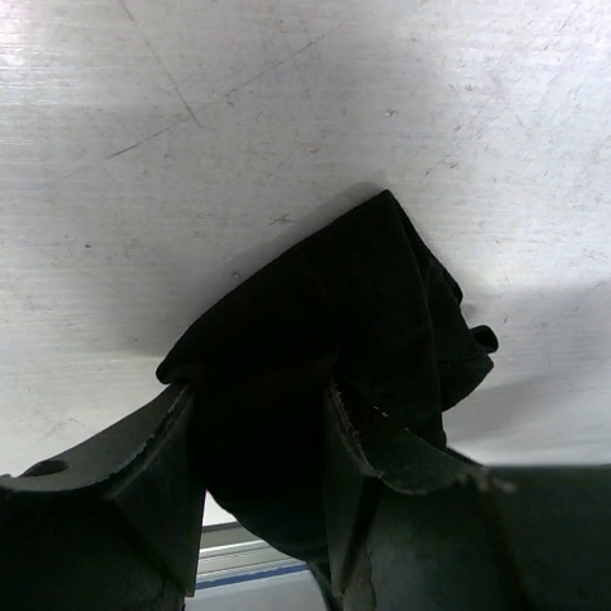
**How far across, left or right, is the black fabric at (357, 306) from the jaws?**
My estimate is 2.4 centimeters to the right.

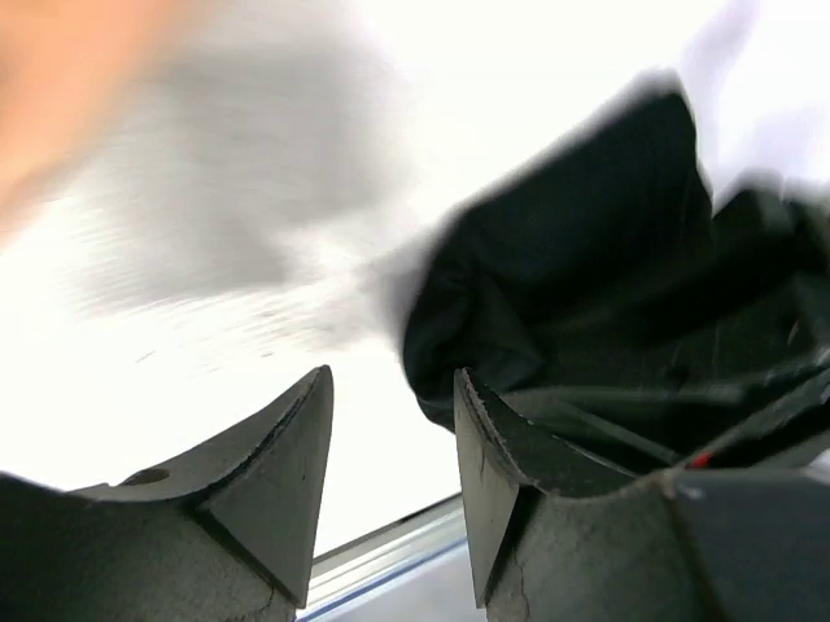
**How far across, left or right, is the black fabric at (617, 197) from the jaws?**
My estimate is 8.4 centimeters to the right.

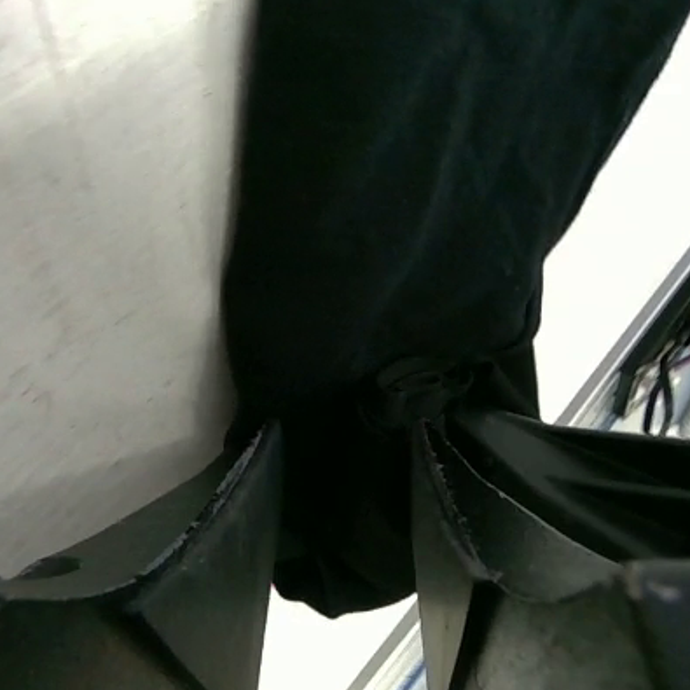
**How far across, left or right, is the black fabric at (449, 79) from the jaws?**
My estimate is 1.9 centimeters to the right.

